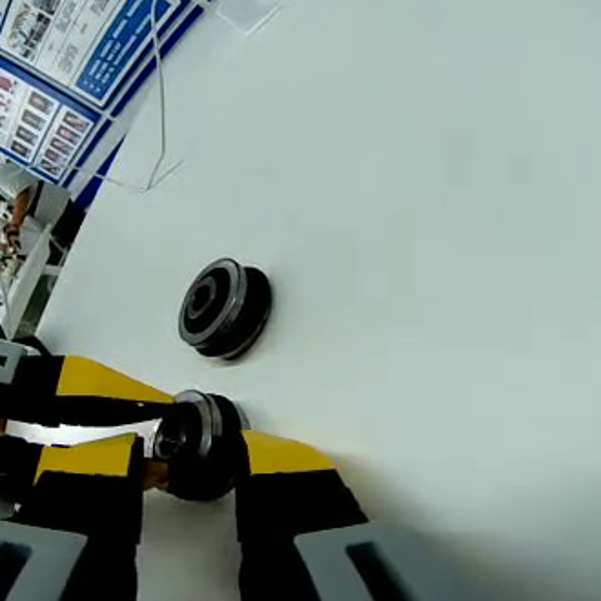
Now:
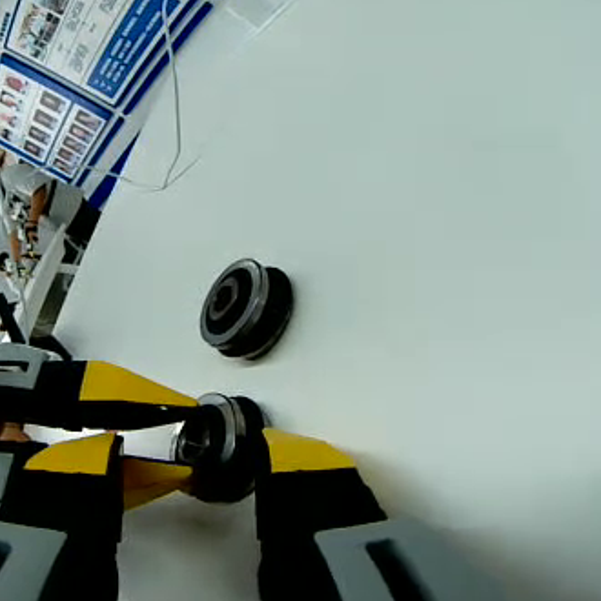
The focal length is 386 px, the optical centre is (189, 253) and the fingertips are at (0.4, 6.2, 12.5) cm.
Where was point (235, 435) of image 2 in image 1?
[211, 433]
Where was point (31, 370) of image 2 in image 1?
[9, 365]
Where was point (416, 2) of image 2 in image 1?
[405, 5]
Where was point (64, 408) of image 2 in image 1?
[41, 403]
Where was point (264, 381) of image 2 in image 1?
[242, 380]
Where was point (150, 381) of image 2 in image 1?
[127, 377]
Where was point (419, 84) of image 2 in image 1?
[405, 86]
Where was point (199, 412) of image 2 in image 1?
[176, 409]
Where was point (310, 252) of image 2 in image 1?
[290, 251]
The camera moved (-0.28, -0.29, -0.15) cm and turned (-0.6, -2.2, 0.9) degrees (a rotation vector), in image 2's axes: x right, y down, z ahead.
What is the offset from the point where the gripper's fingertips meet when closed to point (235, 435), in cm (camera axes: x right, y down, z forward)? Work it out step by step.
In image 1: (211, 433)
Lens distortion: too large to triangulate
Depth ≈ 11.9 cm
Right of the camera ≈ 1.5 cm
Down from the camera ≈ 6.1 cm
From the fingertips = (right, down, depth) - fingertips = (1.5, 6.1, 11.9) - (0.4, 6.2, 12.5) = (1.1, -0.1, -0.6) cm
Would the fingertips close on that exact spot? yes
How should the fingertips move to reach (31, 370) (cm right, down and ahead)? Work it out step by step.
In image 1: (9, 365)
Lens distortion: too large to triangulate
Depth ≈ 15.3 cm
Right of the camera ≈ -6.9 cm
Down from the camera ≈ 5.1 cm
From the fingertips = (right, down, depth) - fingertips = (-6.9, 5.1, 15.3) - (0.4, 6.2, 12.5) = (-7.3, -1.1, 2.8) cm
Would the fingertips close on that exact spot? no
